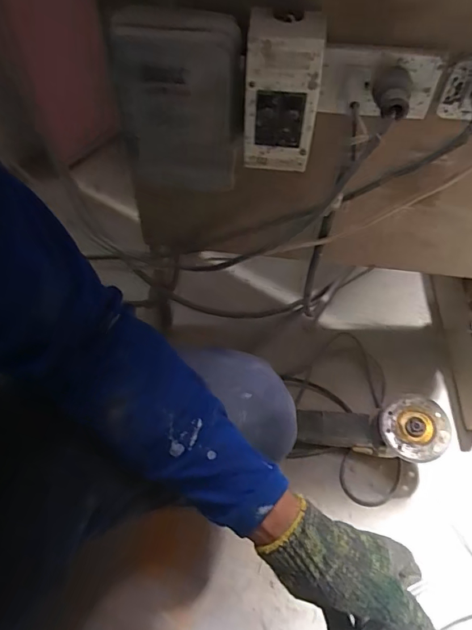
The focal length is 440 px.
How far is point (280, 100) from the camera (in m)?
0.41
